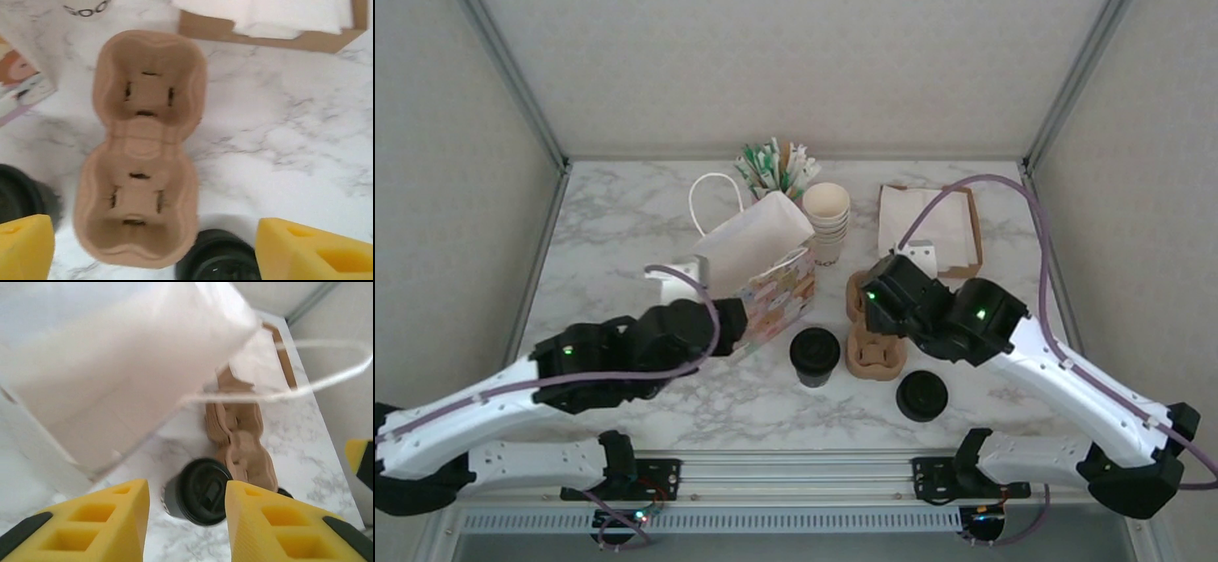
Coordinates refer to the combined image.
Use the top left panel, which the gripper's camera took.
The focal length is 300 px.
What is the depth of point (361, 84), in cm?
37.0
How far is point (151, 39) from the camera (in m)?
0.29
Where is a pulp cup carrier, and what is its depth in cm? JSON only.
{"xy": [143, 182], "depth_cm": 30.1}
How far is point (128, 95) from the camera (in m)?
0.32
